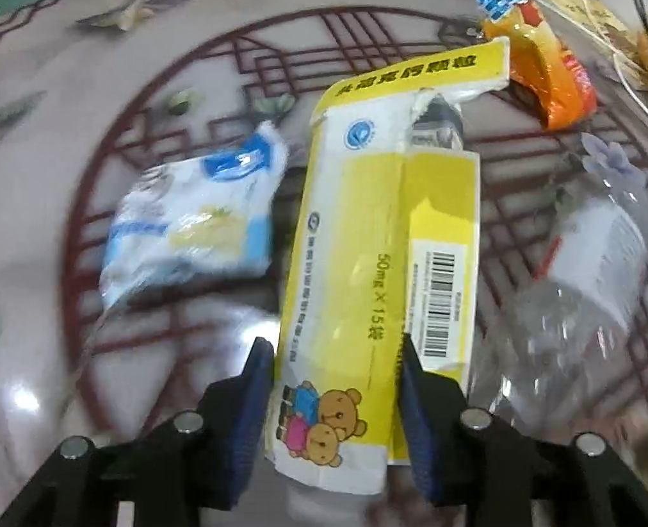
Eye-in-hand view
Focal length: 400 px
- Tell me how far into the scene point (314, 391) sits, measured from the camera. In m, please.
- Looks like 0.106 m.
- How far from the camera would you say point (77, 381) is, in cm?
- 15.3 cm, roughly.
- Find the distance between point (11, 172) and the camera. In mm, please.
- About 202 mm from the camera.
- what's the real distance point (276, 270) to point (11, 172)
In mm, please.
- My estimate is 203 mm.
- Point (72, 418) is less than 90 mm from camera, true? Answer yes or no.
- No.
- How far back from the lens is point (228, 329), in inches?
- 6.7 in.
